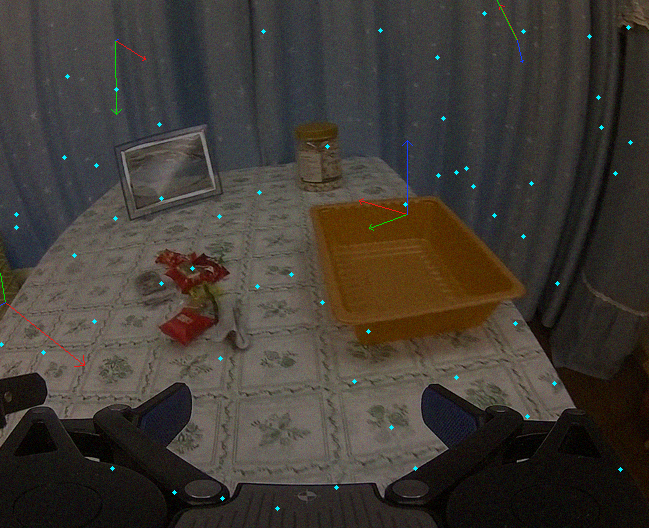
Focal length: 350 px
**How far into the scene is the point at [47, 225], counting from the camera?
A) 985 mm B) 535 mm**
A) 985 mm

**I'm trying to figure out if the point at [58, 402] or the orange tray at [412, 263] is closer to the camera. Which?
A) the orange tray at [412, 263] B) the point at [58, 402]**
B) the point at [58, 402]

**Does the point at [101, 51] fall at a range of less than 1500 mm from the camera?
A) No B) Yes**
B) Yes

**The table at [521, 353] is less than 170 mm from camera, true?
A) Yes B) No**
B) No

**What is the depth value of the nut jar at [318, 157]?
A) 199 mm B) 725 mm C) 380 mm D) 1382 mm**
B) 725 mm

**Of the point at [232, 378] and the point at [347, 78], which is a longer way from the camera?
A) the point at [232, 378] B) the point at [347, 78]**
B) the point at [347, 78]

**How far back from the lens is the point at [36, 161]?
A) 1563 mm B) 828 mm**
B) 828 mm

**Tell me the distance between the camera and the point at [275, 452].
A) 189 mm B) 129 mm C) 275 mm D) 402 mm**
C) 275 mm

